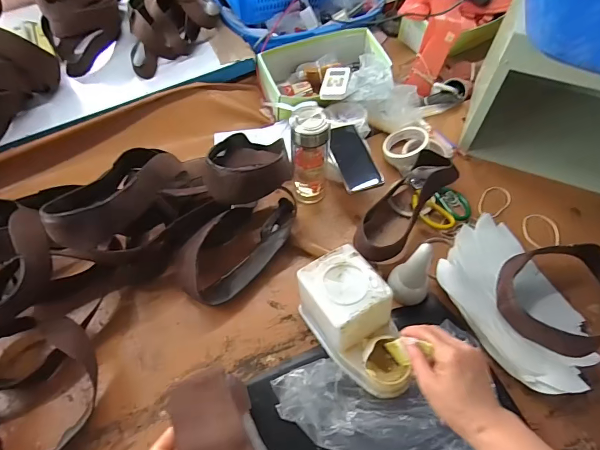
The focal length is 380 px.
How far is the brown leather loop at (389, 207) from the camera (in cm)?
73.7
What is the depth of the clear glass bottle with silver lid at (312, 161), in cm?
71.6
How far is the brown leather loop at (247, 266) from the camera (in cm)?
69.0
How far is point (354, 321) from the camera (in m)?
0.541
